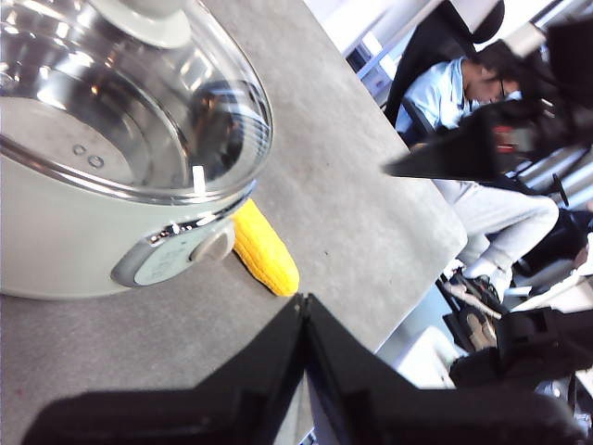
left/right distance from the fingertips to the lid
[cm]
15.5 cm left
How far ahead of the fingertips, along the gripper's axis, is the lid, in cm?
Around 27.0 cm
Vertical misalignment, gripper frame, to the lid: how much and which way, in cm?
3.3 cm up
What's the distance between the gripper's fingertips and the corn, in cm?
Around 28.5 cm
